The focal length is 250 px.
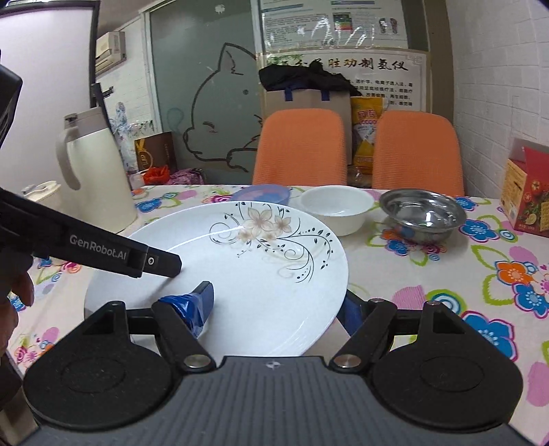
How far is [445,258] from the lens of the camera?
293 mm

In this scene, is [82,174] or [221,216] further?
[82,174]

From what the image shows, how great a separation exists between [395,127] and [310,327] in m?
0.924

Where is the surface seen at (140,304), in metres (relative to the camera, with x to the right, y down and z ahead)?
(-0.087, 0.052, 0.144)

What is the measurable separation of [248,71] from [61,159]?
1287 mm

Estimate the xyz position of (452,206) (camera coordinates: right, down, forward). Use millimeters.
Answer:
(279, -28, 333)

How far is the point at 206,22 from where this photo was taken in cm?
118.6

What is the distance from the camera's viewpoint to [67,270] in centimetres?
33.6

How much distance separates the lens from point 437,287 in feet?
0.823

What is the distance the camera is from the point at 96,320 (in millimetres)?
67

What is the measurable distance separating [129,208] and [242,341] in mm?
456

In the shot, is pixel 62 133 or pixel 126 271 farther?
pixel 62 133

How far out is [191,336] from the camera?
0.219ft

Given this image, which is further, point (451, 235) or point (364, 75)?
point (364, 75)

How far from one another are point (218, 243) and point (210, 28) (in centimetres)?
163.1

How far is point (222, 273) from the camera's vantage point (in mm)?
167

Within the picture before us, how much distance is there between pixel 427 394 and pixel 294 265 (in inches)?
4.85

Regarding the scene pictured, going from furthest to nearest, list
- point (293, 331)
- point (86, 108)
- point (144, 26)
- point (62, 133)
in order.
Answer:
point (144, 26) → point (86, 108) → point (62, 133) → point (293, 331)

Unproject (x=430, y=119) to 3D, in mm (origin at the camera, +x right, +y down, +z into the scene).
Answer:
(588, -398, 783)

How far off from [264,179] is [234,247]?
0.835 meters

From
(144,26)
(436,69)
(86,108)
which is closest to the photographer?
(86,108)

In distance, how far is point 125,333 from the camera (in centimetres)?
6.2

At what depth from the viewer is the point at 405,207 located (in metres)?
0.379
